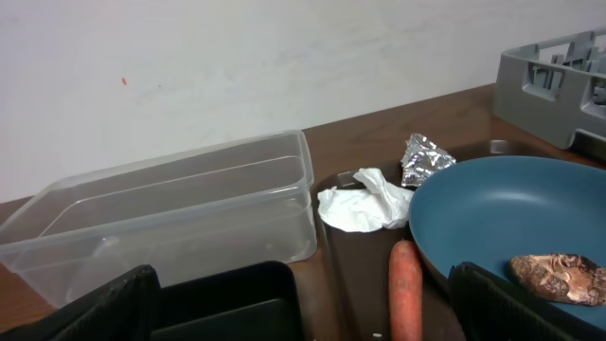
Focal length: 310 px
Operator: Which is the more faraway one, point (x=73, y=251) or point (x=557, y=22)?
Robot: Point (x=557, y=22)
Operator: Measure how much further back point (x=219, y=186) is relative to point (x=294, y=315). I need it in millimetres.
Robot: 134 millimeters
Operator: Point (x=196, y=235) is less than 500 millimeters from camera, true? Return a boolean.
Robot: True
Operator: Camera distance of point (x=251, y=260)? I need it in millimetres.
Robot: 314 millimeters
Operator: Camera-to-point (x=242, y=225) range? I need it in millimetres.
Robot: 286 millimeters
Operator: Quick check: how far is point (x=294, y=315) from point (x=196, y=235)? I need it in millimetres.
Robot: 114 millimeters
